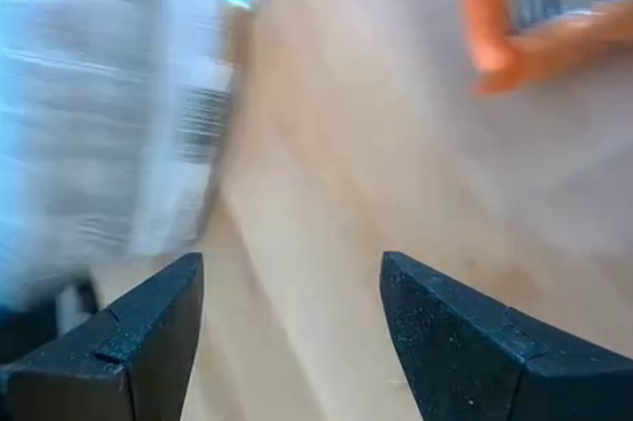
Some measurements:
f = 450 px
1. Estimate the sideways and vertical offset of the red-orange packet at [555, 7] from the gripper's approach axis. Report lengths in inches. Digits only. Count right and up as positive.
(2.1, 2.4)
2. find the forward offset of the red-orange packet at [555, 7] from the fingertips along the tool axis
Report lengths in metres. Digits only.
0.006
